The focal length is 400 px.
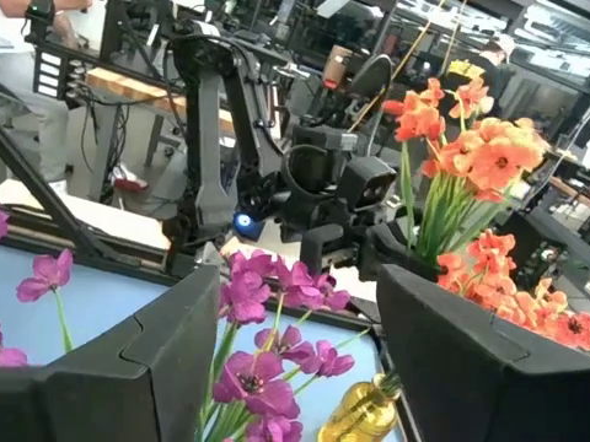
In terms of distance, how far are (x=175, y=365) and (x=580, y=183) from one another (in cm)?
431.5

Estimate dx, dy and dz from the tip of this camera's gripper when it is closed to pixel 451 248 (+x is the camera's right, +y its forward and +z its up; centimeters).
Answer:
(13.5, 25.4, -0.7)

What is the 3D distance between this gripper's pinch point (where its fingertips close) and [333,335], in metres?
0.62

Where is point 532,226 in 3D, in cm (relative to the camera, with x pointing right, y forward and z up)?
(192.6, 334.7, -4.4)

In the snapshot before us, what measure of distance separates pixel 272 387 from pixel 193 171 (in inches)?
17.86

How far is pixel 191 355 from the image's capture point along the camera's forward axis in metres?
0.08

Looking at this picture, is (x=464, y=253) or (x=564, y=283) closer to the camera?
(x=464, y=253)

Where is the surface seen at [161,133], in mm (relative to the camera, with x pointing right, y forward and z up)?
(-897, 2631, 591)

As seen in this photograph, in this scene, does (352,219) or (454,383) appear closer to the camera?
(454,383)

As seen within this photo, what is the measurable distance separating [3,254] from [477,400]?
684mm

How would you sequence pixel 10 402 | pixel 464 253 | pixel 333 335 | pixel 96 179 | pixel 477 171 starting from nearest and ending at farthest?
pixel 10 402
pixel 477 171
pixel 464 253
pixel 333 335
pixel 96 179

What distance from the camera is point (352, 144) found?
1.546 feet

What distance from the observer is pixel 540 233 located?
3.26 meters

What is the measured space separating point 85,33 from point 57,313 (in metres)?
1.45

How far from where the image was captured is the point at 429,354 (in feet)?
0.27

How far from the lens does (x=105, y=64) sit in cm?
153.4

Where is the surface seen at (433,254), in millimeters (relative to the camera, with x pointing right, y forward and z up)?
(124, 369, -30)

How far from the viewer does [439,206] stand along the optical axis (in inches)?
13.80

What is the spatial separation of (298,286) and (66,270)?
0.480 feet

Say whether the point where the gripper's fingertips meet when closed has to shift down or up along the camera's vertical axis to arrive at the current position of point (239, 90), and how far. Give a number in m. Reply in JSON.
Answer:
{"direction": "up", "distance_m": 0.186}

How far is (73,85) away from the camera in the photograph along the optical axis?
155.3 centimetres

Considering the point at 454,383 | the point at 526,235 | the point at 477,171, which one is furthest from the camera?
the point at 526,235

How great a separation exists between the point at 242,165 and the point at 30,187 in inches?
12.46

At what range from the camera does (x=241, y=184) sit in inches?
20.01

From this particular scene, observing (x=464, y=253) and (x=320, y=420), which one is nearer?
(x=464, y=253)

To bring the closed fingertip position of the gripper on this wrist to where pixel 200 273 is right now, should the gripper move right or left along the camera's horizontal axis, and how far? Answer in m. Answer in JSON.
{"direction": "left", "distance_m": 0.027}

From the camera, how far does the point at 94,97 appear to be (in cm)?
153.2
